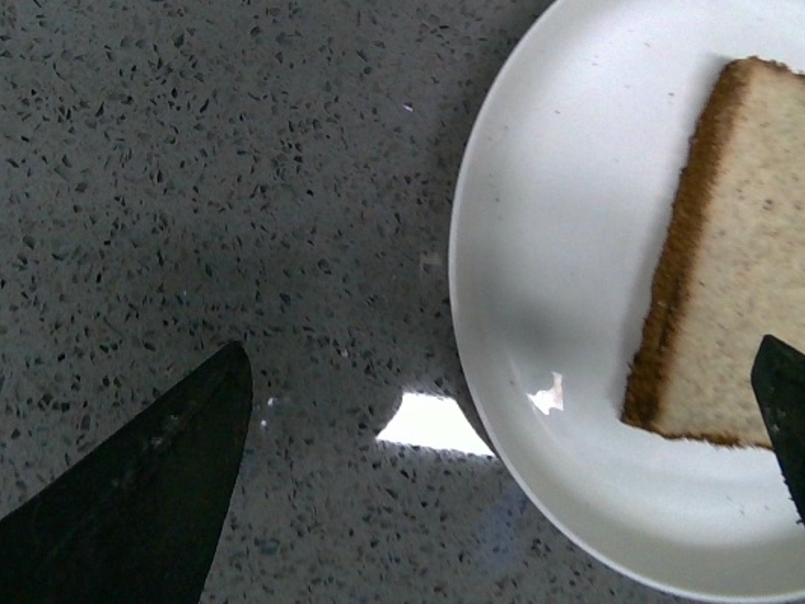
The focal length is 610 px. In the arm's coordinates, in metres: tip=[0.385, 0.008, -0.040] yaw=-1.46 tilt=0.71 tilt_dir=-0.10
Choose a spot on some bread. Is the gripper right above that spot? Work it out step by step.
Bread: pixel (795, 241)
Spot straight below the gripper: (434, 355)
Offset right in the picture ≈ 0.097 m
Offset up in the picture ≈ 0.031 m
Picture right, in the arm's axes = (cos(yaw), sin(yaw)) = (cos(-1.46), sin(-1.46)) = (0.111, -0.994)
Picture up, in the arm's axes = (-sin(yaw), cos(yaw)) = (0.994, 0.111)
Move = offset right × picture right + offset up × picture up = 0.097 × (0.111, -0.994) + 0.031 × (0.994, 0.111) = (0.042, -0.093) m
New position = tip + move = (0.385, 0.008) + (0.042, -0.093) = (0.427, -0.085) m
Length of the move = √(0.042² + (-0.093)²) = 0.102 m
Lined up (within 0.02 m)? 0.102 ≥ 0.02, so no
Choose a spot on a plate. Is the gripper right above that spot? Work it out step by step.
Plate: pixel (586, 120)
Spot straight below the gripper: (434, 355)
Offset right in the picture ≈ 0.042 m
Offset up in the picture ≈ 0.066 m
Picture right, in the arm's axes = (cos(yaw), sin(yaw)) = (cos(-1.46), sin(-1.46)) = (0.111, -0.994)
Picture up, in the arm's axes = (-sin(yaw), cos(yaw)) = (0.994, 0.111)
Move = offset right × picture right + offset up × picture up = 0.042 × (0.111, -0.994) + 0.066 × (0.994, 0.111) = (0.070, -0.034) m
New position = tip + move = (0.385, 0.008) + (0.070, -0.034) = (0.455, -0.026) m
Length of the move = √(0.070² + (-0.034)²) = 0.078 m
Lined up (within 0.02 m)? 0.078 ≥ 0.02, so no
